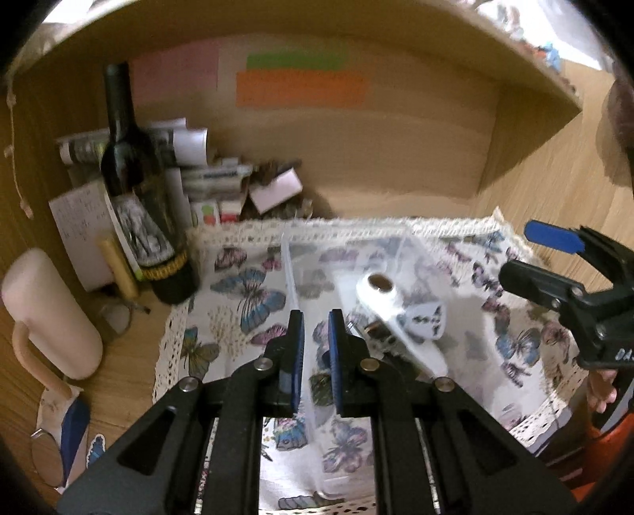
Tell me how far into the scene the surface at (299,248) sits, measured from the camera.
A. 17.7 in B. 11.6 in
B
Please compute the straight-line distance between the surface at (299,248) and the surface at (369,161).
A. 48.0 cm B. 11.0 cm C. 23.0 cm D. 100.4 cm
C
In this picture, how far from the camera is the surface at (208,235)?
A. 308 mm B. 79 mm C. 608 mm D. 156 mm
A
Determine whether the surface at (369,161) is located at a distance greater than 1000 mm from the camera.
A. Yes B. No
B
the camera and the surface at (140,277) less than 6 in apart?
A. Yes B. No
B
